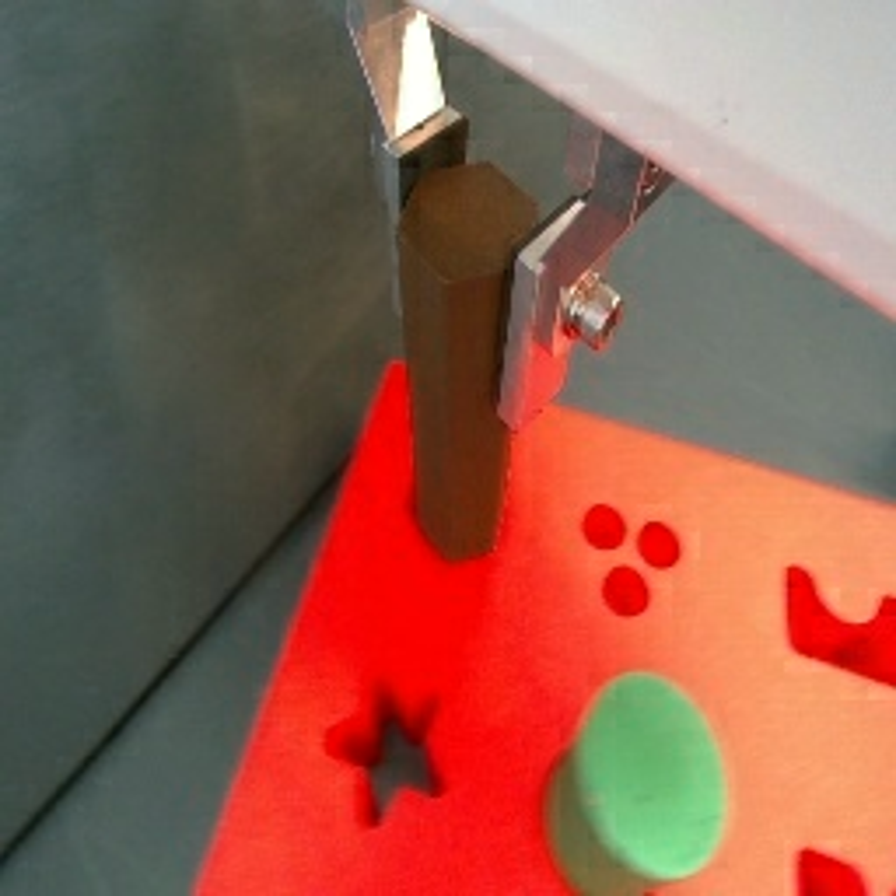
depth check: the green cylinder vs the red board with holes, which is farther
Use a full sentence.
In this photo, of the green cylinder and the red board with holes, the more distant one is the red board with holes.

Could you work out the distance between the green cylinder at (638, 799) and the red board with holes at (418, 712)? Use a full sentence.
From the green cylinder at (638, 799) to the red board with holes at (418, 712) it is 8.2 cm.

